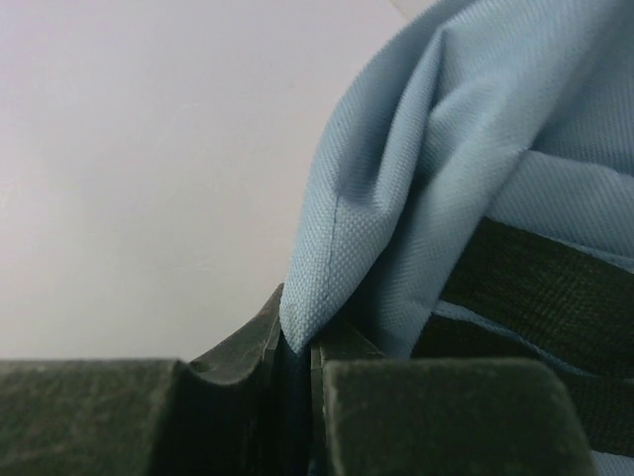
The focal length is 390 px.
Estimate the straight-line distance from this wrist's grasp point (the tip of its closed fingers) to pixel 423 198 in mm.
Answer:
56

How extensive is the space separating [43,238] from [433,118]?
2.127ft

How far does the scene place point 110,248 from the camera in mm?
631

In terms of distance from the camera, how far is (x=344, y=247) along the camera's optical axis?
107mm

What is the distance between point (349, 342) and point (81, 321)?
722 mm

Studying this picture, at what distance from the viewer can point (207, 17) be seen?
0.542 meters

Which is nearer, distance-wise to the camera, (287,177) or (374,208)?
(374,208)

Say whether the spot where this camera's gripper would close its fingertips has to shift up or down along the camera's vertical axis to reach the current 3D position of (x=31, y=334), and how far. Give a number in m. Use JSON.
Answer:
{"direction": "down", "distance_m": 0.137}

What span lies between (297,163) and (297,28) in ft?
0.689

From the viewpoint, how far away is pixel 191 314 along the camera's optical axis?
0.738m

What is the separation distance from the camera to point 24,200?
556mm

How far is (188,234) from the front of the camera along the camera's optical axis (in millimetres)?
668

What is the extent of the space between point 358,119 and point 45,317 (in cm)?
71.8

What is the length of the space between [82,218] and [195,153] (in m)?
0.201

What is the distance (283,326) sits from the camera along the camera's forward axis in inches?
4.10

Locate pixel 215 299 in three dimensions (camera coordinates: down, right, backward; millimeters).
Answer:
(113, -200, -742)

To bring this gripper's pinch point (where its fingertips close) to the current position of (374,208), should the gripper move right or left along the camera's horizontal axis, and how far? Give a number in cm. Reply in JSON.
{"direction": "right", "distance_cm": 2.2}

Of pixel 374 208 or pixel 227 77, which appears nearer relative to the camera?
pixel 374 208

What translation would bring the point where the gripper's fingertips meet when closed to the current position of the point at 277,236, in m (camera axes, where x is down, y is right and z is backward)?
(-0.028, -0.073, -0.581)

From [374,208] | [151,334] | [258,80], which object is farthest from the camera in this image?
[151,334]

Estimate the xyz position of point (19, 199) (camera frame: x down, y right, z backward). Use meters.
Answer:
(-0.059, -0.435, -0.554)

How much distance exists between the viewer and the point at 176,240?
0.664 m

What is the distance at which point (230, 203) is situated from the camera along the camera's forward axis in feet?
2.197

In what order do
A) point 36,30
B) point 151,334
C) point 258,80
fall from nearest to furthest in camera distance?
point 36,30 → point 258,80 → point 151,334

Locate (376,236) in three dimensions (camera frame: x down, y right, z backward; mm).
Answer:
(-1, 16, -112)

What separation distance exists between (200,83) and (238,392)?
59.5cm

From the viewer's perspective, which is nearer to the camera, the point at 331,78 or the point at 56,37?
the point at 56,37
